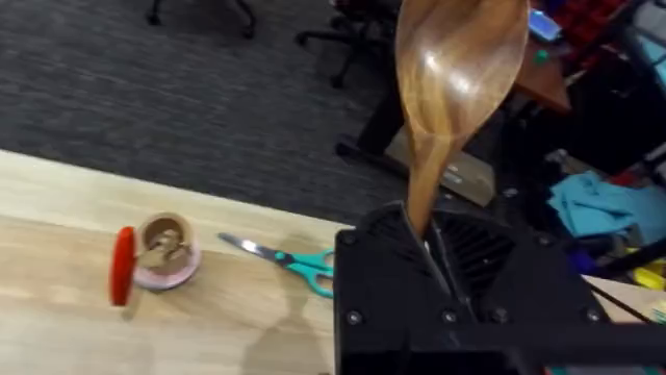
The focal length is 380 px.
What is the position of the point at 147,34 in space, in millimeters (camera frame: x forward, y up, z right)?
(2099, 866, -1012)

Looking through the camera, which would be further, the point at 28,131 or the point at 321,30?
the point at 321,30

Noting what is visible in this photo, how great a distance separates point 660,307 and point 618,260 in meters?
0.938

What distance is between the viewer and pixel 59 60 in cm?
177.8

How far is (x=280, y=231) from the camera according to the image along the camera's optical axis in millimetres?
562

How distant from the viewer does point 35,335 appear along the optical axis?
388 millimetres

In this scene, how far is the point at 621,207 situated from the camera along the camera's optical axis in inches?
77.89

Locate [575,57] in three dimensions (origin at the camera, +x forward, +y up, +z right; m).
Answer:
(2.563, 0.903, 1.665)

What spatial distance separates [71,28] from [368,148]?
5.355 ft

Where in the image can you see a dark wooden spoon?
(453, 73)

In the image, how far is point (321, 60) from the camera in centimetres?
257.8

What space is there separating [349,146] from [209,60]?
946 millimetres

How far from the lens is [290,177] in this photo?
1881 mm

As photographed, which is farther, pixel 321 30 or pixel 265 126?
pixel 321 30

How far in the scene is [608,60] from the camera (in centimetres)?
232.7

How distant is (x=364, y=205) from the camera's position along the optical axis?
195.1 cm

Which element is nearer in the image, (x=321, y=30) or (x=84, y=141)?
(x=84, y=141)

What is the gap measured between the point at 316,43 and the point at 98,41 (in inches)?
53.33
